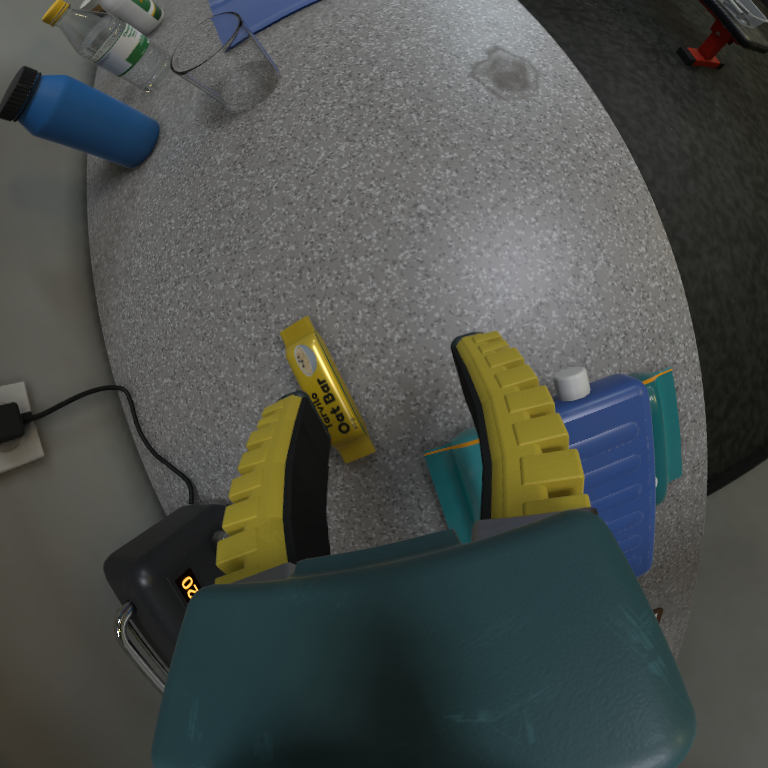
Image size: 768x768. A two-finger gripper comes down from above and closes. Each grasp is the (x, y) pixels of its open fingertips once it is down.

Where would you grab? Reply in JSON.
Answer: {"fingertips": [[186, 88], [257, 27]]}

